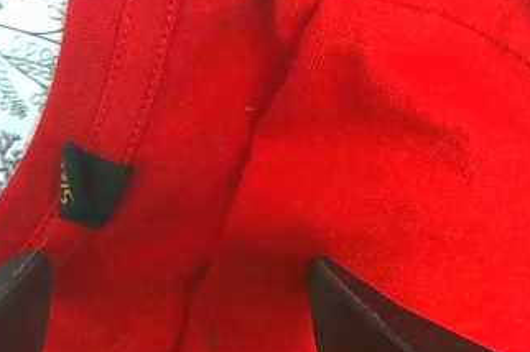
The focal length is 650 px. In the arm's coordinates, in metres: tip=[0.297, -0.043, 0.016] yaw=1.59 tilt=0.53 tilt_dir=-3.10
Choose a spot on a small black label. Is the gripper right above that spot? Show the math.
Small black label: at (96, 180)
Where the gripper would land: (173, 267)
Gap right in the image ≈ -0.018 m
Gap up in the image ≈ 0.021 m
Image right, in the arm's axes = (cos(yaw), sin(yaw)) = (cos(1.59), sin(1.59)) = (-0.019, 1.000)
Image up, in the arm's axes = (-sin(yaw), cos(yaw)) = (-1.000, -0.019)
Move = gap right × image right + gap up × image up = -0.018 × (-0.019, 1.000) + 0.021 × (-1.000, -0.019) = (-0.021, -0.018) m
New position = tip + move = (0.297, -0.043) + (-0.021, -0.018) = (0.276, -0.061) m
Distance to move = √((-0.021)² + (-0.018)²) = 0.028 m
Lined up (within 0.02 m)? 0.028 ≥ 0.02, so no
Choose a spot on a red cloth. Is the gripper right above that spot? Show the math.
Red cloth: at (395, 35)
Where the gripper would land: (173, 267)
Gap right in the image ≈ 0.045 m
Gap up in the image ≈ 0.053 m
Image right, in the arm's axes = (cos(yaw), sin(yaw)) = (cos(1.59), sin(1.59)) = (-0.019, 1.000)
Image up, in the arm's axes = (-sin(yaw), cos(yaw)) = (-1.000, -0.019)
Move = gap right × image right + gap up × image up = 0.045 × (-0.019, 1.000) + 0.053 × (-1.000, -0.019) = (-0.054, 0.044) m
New position = tip + move = (0.297, -0.043) + (-0.054, 0.044) = (0.243, 0.001) m
Distance to move = √((-0.054)² + 0.044²) = 0.070 m
Lined up (within 0.02 m)? 0.070 ≥ 0.02, so no
